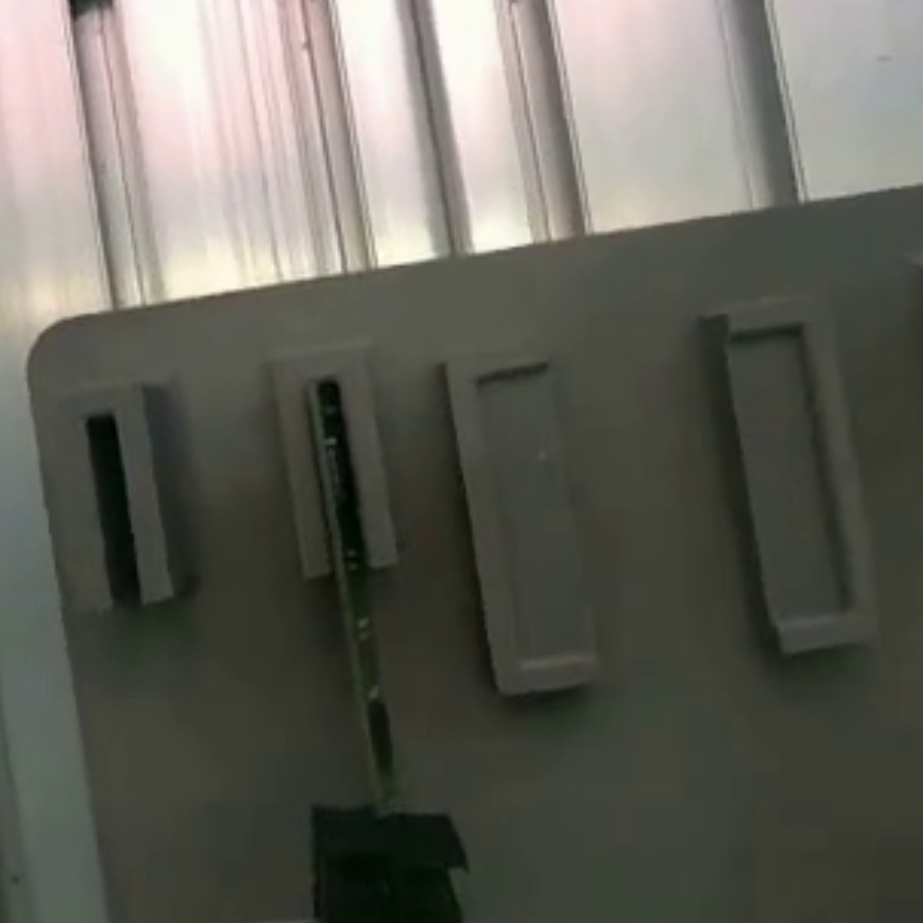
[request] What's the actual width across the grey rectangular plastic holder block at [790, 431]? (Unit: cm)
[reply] 1.9
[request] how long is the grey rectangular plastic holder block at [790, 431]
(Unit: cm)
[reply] 5.9
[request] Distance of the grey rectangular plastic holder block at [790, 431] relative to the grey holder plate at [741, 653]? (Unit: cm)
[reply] 4.0
